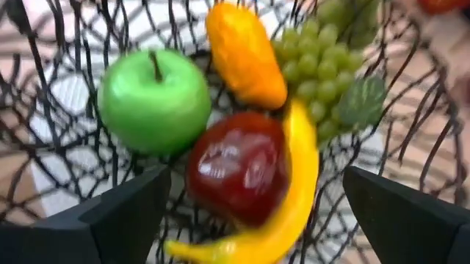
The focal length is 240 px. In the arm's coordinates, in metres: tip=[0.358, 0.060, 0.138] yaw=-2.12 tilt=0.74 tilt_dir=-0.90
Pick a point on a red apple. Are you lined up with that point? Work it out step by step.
Red apple: at (237, 180)
Going straight down, the gripper lands at: (230, 187)
Error right in the picture ≈ 0.004 m
Error up in the picture ≈ 0.005 m
Picture right, in the arm's axes = (cos(yaw), sin(yaw)) = (cos(-2.12), sin(-2.12)) = (-0.522, -0.853)
Picture up, in the arm's axes = (-sin(yaw), cos(yaw)) = (0.853, -0.522)
Move = error right × picture right + error up × picture up = 0.004 × (-0.522, -0.853) + 0.005 × (0.853, -0.522) = (0.002, -0.006) m
Goal = tip + move = (0.358, 0.060) + (0.002, -0.006) = (0.360, 0.054) m
Distance to move = √(0.002² + (-0.006)²) = 0.006 m
Lined up (within 0.02 m)? 0.006 < 0.02, so yes
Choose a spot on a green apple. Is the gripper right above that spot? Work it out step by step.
Green apple: at (154, 97)
Going straight down, the gripper lands at: (230, 187)
Error right in the picture ≈ -0.052 m
Error up in the picture ≈ 0.053 m
Picture right, in the arm's axes = (cos(yaw), sin(yaw)) = (cos(-2.12), sin(-2.12)) = (-0.522, -0.853)
Picture up, in the arm's axes = (-sin(yaw), cos(yaw)) = (0.853, -0.522)
Move = error right × picture right + error up × picture up = -0.052 × (-0.522, -0.853) + 0.053 × (0.853, -0.522) = (0.072, 0.017) m
Goal = tip + move = (0.358, 0.060) + (0.072, 0.017) = (0.430, 0.077) m
Distance to move = √(0.072² + 0.017²) = 0.074 m
Lined up (within 0.02 m)? 0.074 ≥ 0.02, so no
